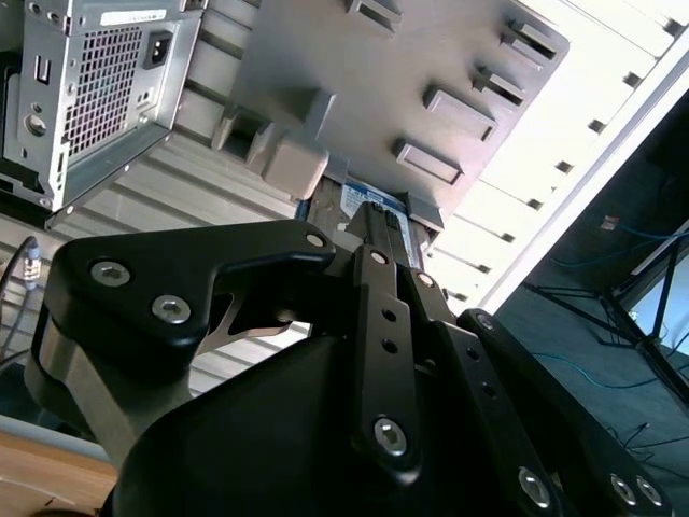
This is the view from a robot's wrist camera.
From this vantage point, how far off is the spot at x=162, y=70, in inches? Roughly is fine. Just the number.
13

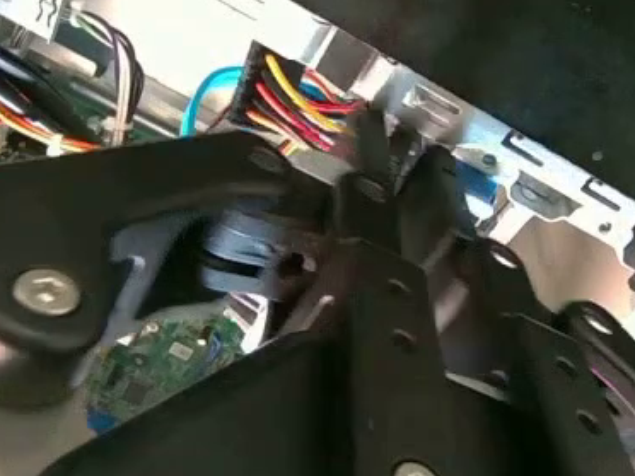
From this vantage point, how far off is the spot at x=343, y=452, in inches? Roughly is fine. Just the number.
3

